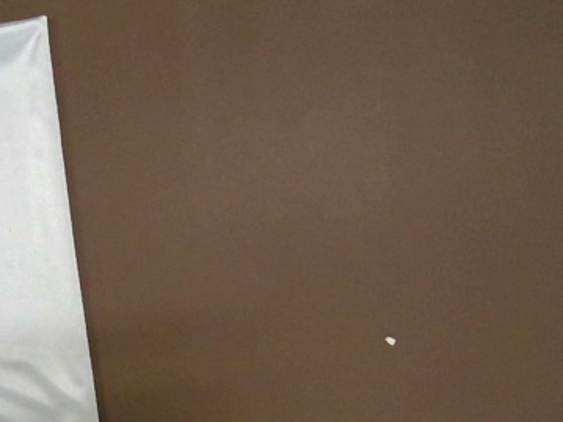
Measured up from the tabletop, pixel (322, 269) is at 0.000 metres.
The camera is 0.610 metres above the tabletop.
